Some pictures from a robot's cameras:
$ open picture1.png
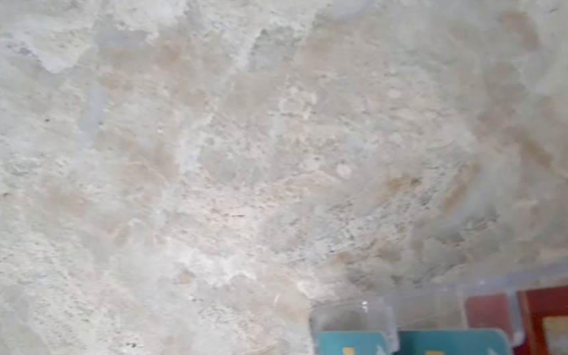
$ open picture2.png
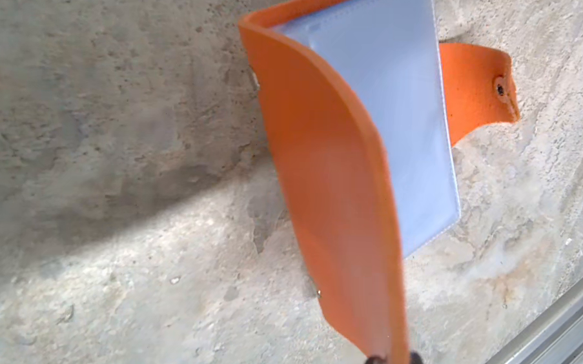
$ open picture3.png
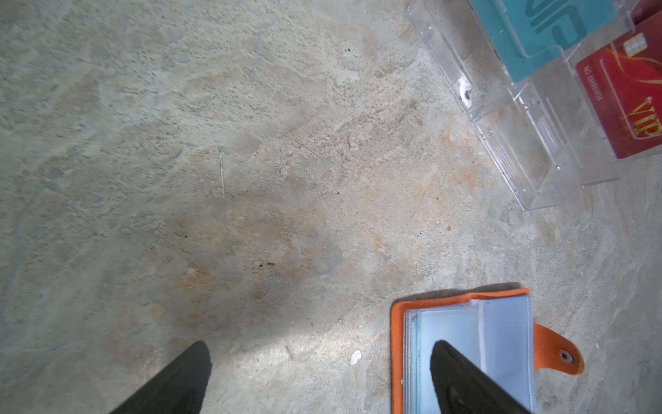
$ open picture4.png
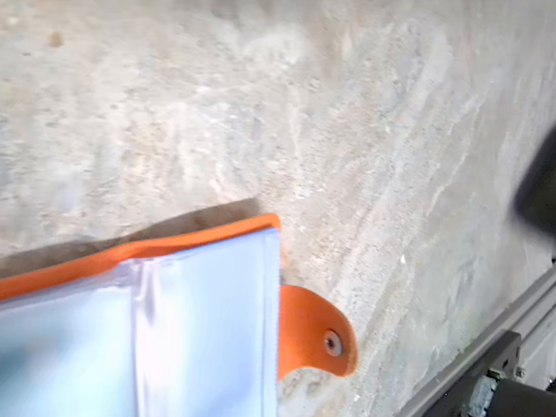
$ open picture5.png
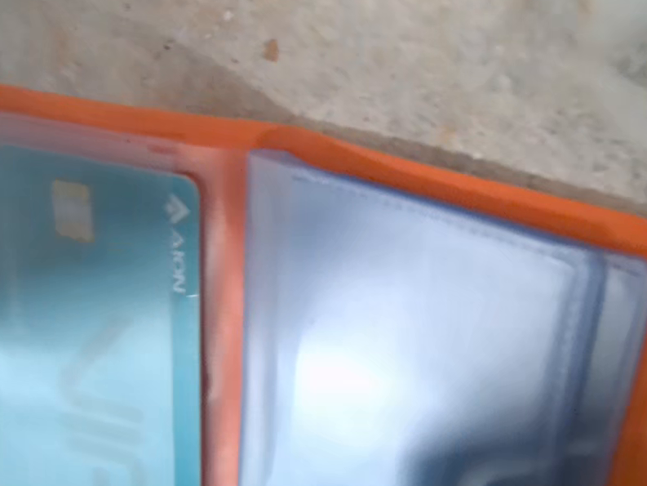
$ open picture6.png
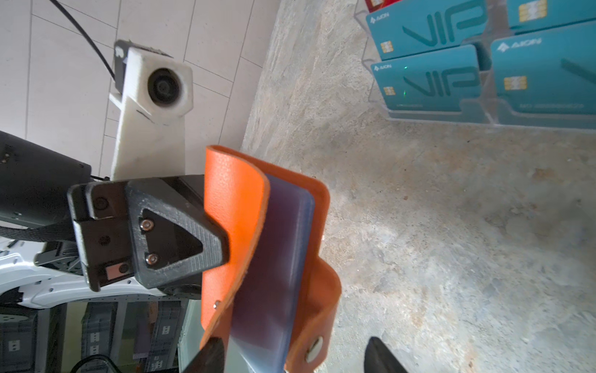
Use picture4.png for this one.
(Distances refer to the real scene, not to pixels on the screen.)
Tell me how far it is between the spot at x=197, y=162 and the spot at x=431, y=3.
About 19.9 cm.
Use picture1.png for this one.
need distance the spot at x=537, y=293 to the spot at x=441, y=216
About 7.3 cm.
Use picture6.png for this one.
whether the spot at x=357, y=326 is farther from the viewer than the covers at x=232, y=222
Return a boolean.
True
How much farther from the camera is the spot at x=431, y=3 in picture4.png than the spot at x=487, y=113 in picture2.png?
14.4 cm.
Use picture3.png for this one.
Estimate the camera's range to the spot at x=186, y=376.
About 7.6 cm.
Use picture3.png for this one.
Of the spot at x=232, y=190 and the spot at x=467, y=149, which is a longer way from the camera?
The spot at x=467, y=149.
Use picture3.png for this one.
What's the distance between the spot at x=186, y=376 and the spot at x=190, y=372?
About 0.3 cm.
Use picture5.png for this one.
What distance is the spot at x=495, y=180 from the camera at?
About 8.3 cm.
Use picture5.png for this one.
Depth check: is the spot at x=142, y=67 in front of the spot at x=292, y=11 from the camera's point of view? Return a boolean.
False
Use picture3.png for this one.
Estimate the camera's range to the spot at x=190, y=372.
About 7.9 cm.
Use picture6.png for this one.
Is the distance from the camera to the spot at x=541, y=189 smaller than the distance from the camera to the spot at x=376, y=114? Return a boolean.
True
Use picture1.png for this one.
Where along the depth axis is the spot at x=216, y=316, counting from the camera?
About 18.1 cm.
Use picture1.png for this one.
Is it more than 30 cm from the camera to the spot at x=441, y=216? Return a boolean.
False
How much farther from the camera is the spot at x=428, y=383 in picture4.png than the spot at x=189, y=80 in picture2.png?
25.0 cm.
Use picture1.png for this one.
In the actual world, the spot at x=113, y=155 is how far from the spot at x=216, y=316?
About 8.1 cm.
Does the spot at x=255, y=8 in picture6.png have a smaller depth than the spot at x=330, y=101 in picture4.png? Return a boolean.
False
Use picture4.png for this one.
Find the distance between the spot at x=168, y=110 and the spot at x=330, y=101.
About 9.9 cm.
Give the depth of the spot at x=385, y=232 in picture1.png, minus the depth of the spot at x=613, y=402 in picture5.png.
9.9 cm.
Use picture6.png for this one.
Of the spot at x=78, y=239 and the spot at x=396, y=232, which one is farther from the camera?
The spot at x=396, y=232.
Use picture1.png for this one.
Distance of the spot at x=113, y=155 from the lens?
About 20.5 cm.
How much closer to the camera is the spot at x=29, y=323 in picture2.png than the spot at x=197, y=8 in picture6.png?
45.4 cm.
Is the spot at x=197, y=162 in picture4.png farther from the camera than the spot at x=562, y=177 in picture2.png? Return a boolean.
False
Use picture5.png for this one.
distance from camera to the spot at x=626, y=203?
About 7.1 cm.
